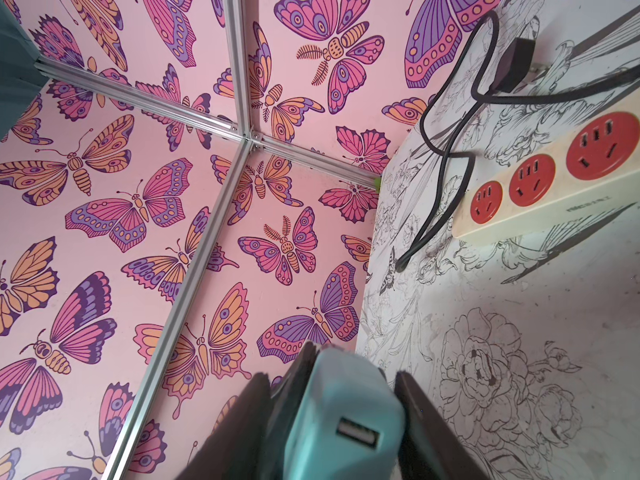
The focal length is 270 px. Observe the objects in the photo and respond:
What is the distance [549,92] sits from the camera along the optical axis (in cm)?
23.3

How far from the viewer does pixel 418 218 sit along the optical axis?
43.5cm

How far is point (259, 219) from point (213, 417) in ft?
1.396

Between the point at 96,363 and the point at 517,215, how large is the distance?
2.461 feet

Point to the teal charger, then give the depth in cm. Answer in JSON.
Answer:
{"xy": [339, 407], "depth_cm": 7.3}

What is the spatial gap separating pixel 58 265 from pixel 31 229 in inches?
4.04

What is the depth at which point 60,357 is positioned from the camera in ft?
1.845

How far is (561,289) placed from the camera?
0.181 metres

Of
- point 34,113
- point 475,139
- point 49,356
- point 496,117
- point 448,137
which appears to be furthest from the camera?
point 34,113

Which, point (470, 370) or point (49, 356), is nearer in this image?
point (470, 370)

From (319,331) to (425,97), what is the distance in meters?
0.544

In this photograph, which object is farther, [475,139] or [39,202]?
[39,202]

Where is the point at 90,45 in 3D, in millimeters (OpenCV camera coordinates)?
(-542, -430, 652)

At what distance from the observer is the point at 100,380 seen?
561 mm

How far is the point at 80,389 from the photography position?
552 mm

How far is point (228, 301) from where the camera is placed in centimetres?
64.3

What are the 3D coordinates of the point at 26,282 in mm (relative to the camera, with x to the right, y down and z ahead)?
(-614, 83, 592)

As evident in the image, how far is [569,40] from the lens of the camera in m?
0.226
